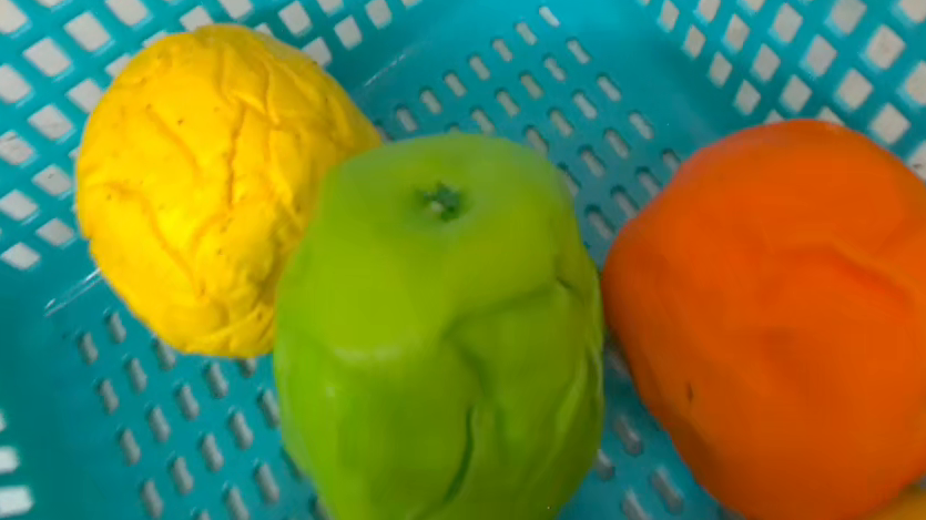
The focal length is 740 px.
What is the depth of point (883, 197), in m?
0.14
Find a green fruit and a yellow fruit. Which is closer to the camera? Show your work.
Green fruit: at (440, 325), depth ≈ 12.1 cm
Yellow fruit: at (219, 131), depth ≈ 15.5 cm
Depths: 12.1 < 15.5
Closer: green fruit
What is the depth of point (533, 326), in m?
0.13
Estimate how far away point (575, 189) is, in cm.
21.2
